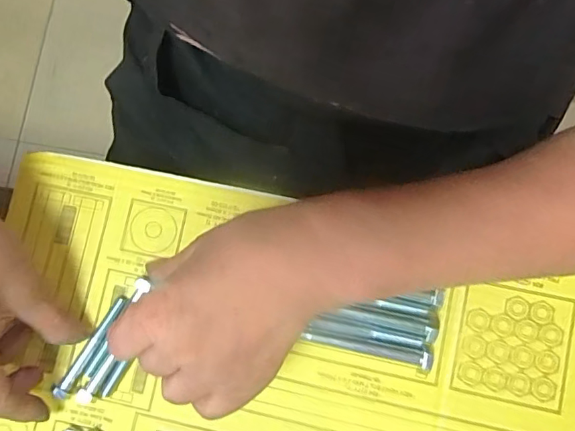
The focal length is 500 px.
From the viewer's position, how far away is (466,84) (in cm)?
20.7

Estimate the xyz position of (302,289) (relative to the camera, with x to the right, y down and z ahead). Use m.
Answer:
(0.006, 0.034, 0.231)

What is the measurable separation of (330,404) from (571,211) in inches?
6.79

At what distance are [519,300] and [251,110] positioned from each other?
0.671 ft

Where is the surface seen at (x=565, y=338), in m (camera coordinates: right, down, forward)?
(0.163, 0.074, 0.317)

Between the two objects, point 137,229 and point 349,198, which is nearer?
point 349,198

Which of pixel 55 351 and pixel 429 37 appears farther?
pixel 55 351

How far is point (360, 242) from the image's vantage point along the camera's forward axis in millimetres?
229

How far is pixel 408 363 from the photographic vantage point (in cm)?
30.3

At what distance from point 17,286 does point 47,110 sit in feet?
2.871

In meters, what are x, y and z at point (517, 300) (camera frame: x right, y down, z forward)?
(0.138, 0.052, 0.322)

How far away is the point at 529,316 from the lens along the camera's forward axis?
1.050ft

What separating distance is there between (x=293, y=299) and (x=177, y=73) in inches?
8.36

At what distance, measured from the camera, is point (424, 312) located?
1.019 ft

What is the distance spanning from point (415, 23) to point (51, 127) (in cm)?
98.7

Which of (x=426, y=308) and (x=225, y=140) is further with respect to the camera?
(x=225, y=140)

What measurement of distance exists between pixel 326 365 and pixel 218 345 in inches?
4.12

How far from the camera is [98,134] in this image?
1021mm

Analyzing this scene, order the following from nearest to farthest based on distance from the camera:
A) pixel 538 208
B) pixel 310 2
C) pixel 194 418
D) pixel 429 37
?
pixel 310 2, pixel 429 37, pixel 538 208, pixel 194 418

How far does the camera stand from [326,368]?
1.028ft

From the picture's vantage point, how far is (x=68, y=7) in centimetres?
105.8

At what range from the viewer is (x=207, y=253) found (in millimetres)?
237

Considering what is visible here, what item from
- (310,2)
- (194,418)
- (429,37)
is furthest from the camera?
(194,418)
